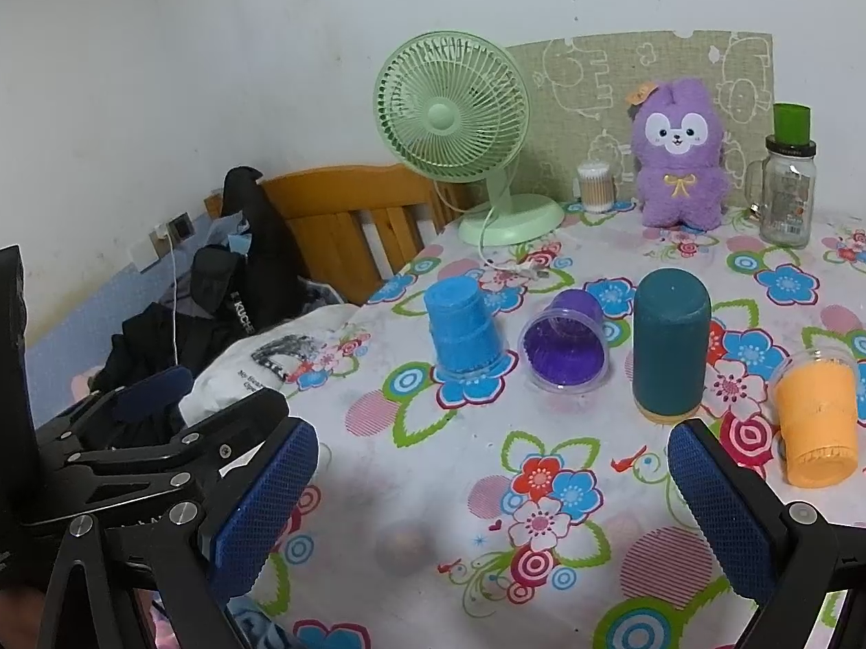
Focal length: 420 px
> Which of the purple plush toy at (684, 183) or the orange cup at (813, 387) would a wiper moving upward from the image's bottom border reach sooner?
the orange cup
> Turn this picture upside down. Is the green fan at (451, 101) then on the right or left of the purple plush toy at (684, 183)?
right
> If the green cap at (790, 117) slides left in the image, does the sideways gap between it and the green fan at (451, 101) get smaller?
yes
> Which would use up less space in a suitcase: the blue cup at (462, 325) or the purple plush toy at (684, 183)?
the blue cup
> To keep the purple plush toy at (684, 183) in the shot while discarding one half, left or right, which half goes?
left
